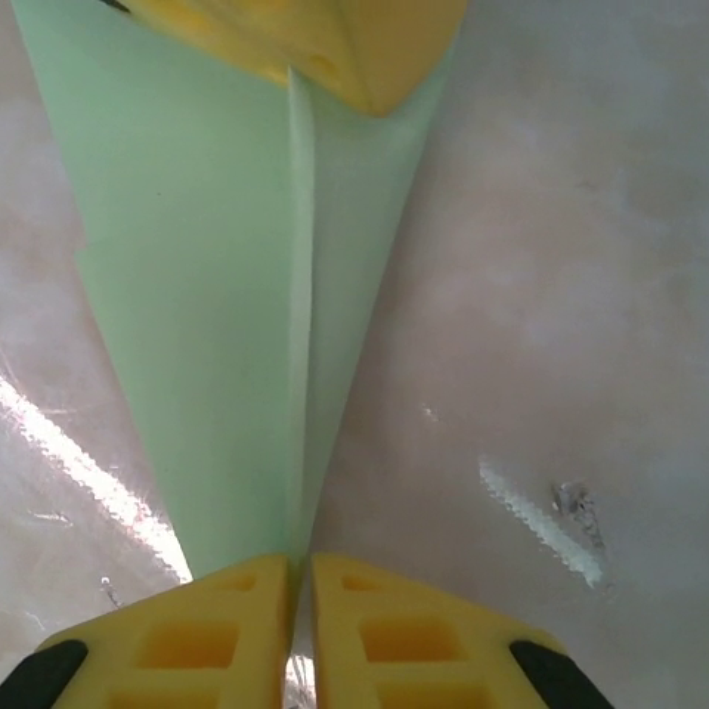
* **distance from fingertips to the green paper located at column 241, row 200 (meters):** 0.062
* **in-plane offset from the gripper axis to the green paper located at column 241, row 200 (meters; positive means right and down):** [-0.010, -0.055]
